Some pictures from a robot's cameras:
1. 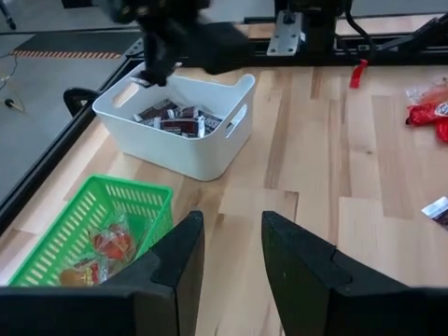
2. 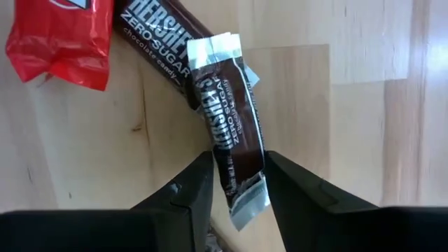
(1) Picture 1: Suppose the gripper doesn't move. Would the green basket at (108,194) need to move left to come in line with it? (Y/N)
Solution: N
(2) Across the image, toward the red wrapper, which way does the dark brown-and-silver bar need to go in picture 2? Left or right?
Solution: left
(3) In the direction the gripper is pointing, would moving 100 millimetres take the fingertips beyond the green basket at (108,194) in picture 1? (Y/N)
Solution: N
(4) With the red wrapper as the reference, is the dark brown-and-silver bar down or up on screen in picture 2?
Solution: down
